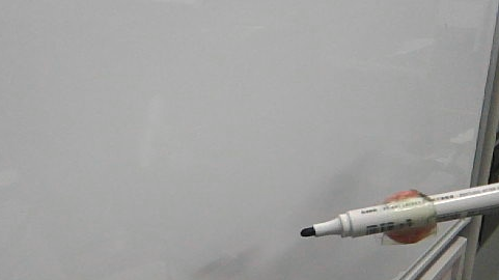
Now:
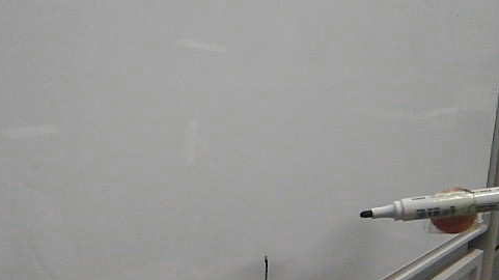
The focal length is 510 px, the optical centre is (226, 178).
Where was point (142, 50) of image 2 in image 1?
[102, 184]
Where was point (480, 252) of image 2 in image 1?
[464, 240]
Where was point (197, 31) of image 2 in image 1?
[165, 141]
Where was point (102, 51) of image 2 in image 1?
[54, 203]
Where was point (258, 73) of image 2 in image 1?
[237, 158]
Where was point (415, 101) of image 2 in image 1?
[404, 122]
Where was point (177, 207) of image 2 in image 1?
out of view
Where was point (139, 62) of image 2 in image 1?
[100, 199]
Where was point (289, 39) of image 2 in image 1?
[270, 110]
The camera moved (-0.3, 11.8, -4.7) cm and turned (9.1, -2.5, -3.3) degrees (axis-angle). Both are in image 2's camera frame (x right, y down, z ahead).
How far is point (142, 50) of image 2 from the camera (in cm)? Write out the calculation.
In image 1: (102, 184)
Lens distortion: small
Corrected for the turn = (102, 184) rotated by (-9.1, 2.5, 3.3) degrees = (121, 259)
Shift in y = 259 − 50 = 209 px
Pixels from centre = 259 − 178 = 81 px
Depth = (focal length × move down − pixels from centre × move ahead) ÷ shift = (510 × 11.8 − 81 × (-4.7)) ÷ 209 = (6018 − (-380.7)) ÷ 209 = 6398.7 ÷ 209 = 30.6 cm
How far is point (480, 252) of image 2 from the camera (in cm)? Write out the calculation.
In image 1: (464, 240)
Lens distortion: small
Corrected for the turn = (464, 240) rotated by (-9.1, 2.5, 3.3) degrees = (494, 342)
Shift in y = 342 − 252 = 90 px
Pixels from centre = 342 − 178 = 164 px
Depth = (focal length × move down − pixels from centre × move ahead) ÷ shift = (510 × 11.8 − 164 × (-4.7)) ÷ 90 = (6018 − (-770.8)) ÷ 90 = 6788.8 ÷ 90 = 75.4 cm
